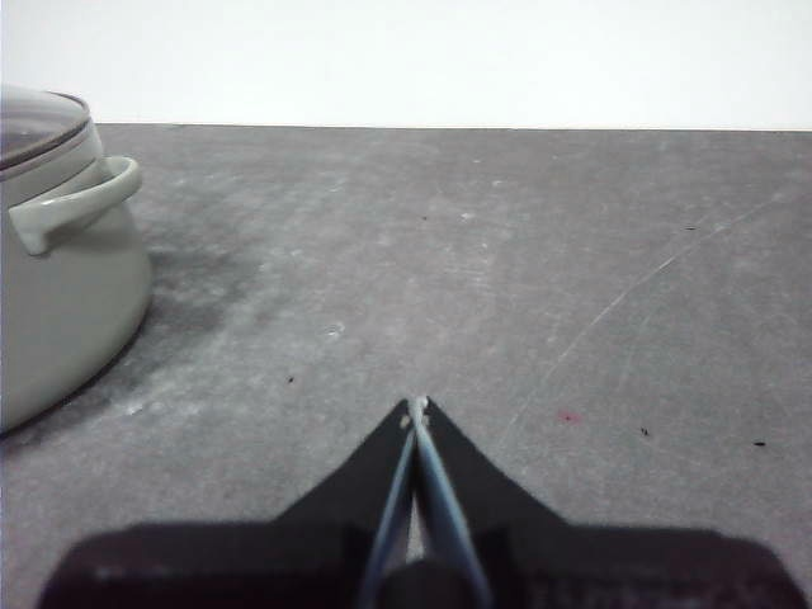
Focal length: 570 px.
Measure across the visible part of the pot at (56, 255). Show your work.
Actual size ≈ 18.0 cm
Edges: (76, 98), (76, 390)
Size in the image = 390 - 98 = 292 px
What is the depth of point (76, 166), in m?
0.30
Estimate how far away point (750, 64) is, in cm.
64.6
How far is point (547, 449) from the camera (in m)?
0.28
